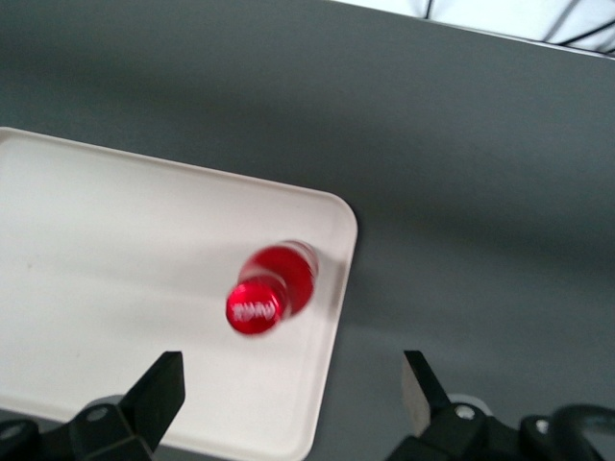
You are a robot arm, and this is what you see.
Question: From the tips of the fingers, how far is it to the tray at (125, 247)? A rough figure will do.
Answer: 0.27 metres

Question: What do the fingertips have to move, sideways, up/down and forward/back, to reach the bottle? A rough figure will do.
Answer: Left by 0.01 metres, up by 0.02 metres, forward by 0.03 metres

